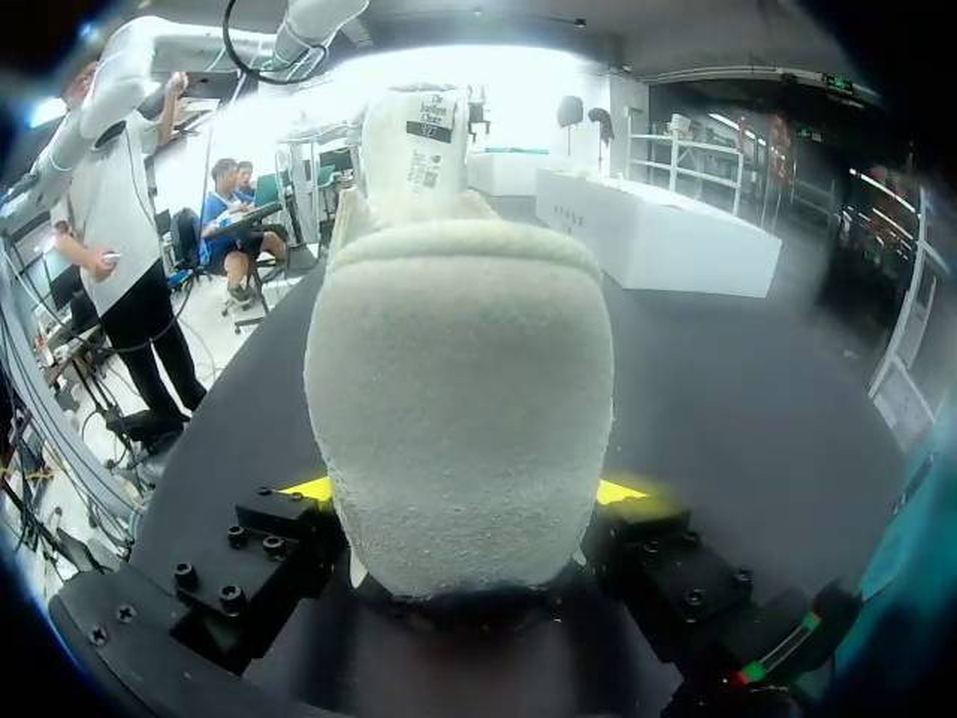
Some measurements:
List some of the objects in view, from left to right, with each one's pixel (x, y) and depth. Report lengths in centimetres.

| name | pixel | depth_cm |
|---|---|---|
| black desk | [253, 217] | 149.5 |
| white rectangular counter | [495, 174] | 84.7 |
| white rectangular counter | [645, 237] | 26.8 |
| white metal rack | [682, 148] | 250.8 |

